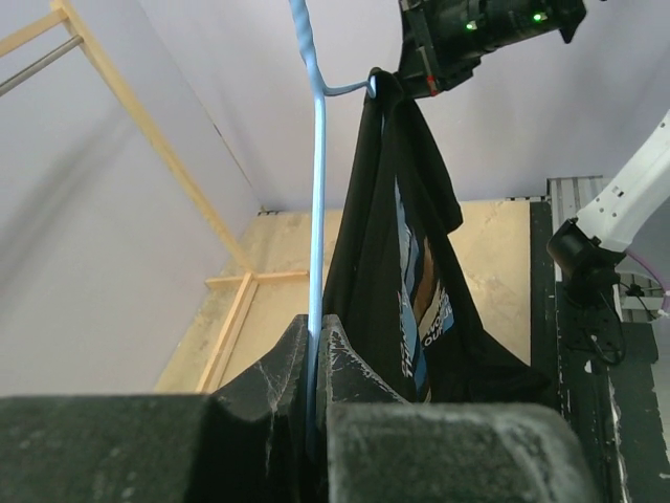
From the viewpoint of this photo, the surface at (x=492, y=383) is 57.8cm away.
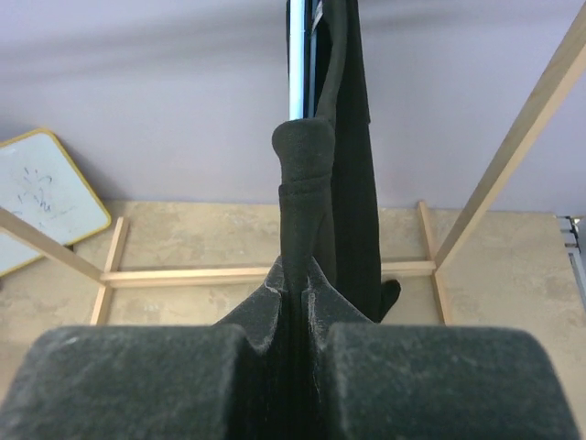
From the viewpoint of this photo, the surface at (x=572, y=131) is 51.4cm away.
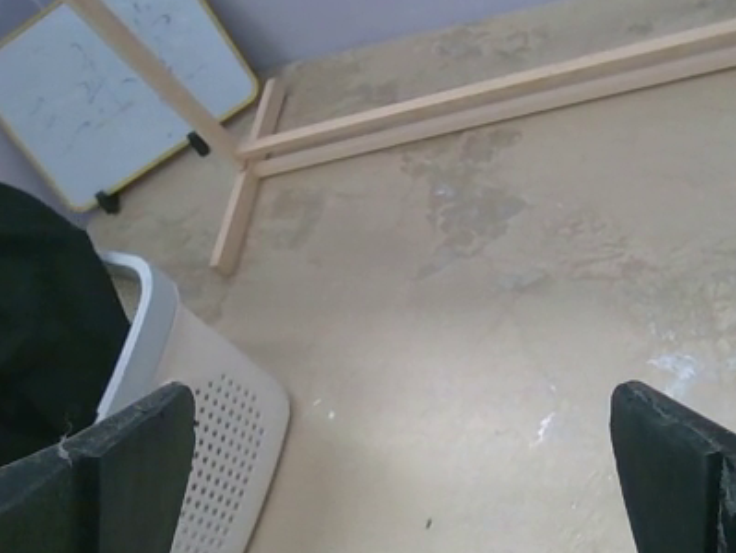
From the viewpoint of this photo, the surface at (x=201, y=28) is 89.1cm away.
